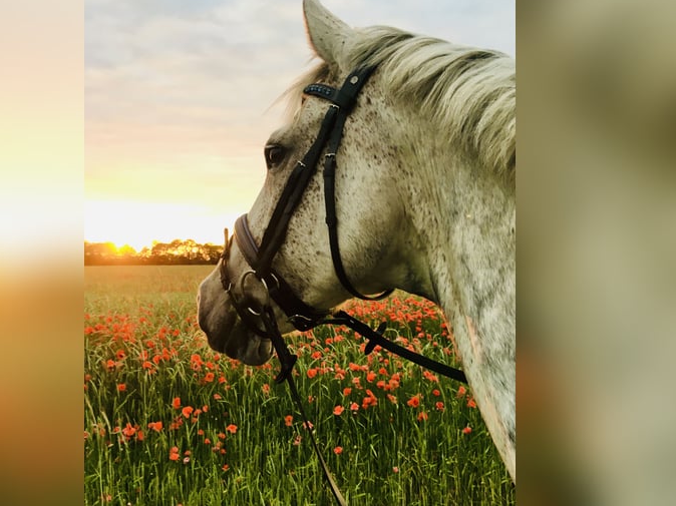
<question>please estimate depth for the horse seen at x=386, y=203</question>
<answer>Looks like 1180 mm.</answer>
